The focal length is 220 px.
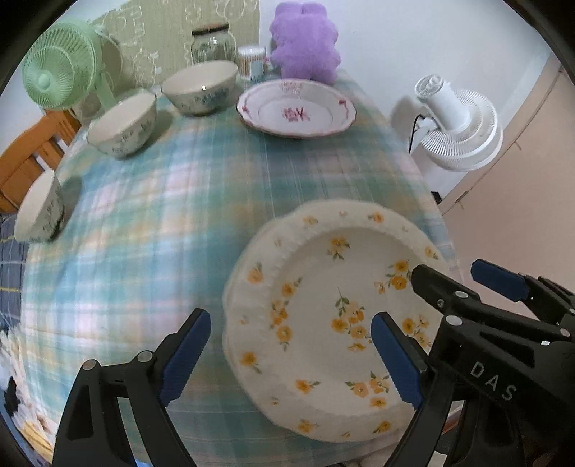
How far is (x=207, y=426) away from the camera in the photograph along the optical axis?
0.146 meters

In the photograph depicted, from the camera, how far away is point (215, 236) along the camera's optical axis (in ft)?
0.717

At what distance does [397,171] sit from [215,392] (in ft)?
1.130

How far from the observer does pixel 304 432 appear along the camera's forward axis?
0.121m

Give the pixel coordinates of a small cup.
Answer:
(251, 61)

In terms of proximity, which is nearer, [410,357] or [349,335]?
[410,357]

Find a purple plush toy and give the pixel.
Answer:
(306, 47)

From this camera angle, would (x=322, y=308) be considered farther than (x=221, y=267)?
No

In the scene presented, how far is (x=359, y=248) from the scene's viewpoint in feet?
0.642

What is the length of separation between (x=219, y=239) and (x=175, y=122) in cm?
25.0

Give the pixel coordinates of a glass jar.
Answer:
[210, 44]

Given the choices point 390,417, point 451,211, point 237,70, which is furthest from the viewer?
point 451,211

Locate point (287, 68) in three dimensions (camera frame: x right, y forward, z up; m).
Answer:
(-0.004, 0.322, 0.356)

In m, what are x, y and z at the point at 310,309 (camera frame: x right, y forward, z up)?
(0.017, 0.181, -0.050)

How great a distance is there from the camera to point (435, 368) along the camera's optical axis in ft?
0.194

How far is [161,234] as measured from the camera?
0.215m

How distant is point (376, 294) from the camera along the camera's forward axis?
0.627 ft

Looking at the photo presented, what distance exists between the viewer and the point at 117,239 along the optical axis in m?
0.209

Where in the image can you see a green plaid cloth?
(173, 216)

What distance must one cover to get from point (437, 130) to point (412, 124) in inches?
8.66

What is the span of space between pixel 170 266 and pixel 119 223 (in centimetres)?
10.6

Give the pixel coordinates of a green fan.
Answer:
[59, 79]
